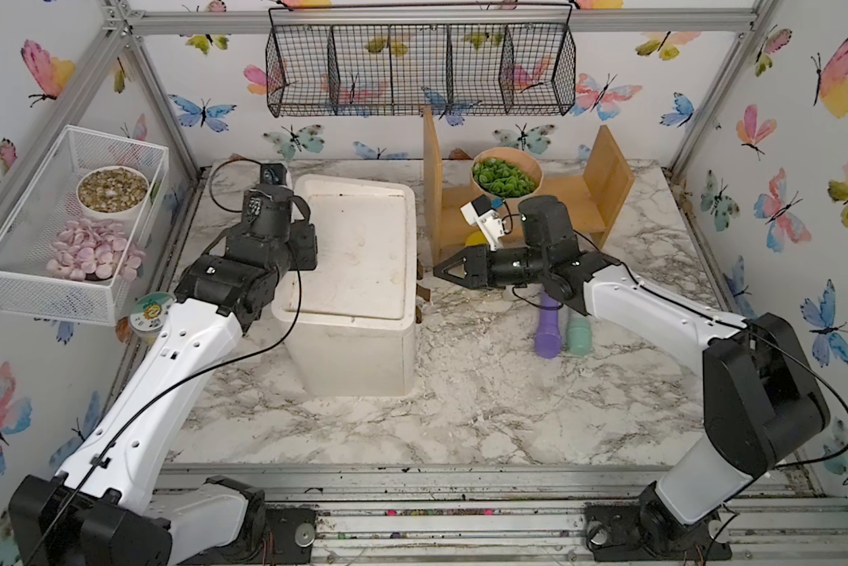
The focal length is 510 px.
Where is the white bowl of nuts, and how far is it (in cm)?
(108, 192), 73.6 cm
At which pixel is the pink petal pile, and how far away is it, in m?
(83, 248), 0.636 m
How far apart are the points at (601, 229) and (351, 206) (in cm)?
52.6
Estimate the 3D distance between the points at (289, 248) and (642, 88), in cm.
86.2
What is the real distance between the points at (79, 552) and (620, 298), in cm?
55.6
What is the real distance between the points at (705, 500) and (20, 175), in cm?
94.6
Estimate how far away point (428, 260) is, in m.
1.06
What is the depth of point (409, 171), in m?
1.24
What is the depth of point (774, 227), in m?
0.94
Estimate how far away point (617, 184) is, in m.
0.96
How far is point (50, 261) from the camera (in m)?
0.65
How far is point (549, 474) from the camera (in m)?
0.83
